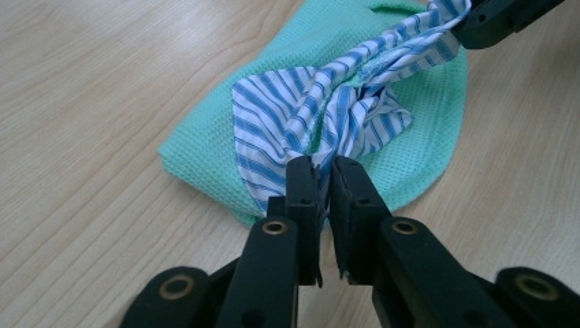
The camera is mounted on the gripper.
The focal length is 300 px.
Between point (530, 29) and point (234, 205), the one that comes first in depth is point (234, 205).
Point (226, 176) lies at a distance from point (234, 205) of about 1.6 centimeters.
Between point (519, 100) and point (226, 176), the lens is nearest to point (226, 176).
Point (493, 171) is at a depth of 15.6 centimeters.
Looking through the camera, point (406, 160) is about 15.9 centimeters away.
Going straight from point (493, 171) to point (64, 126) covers 24.5 centimeters.
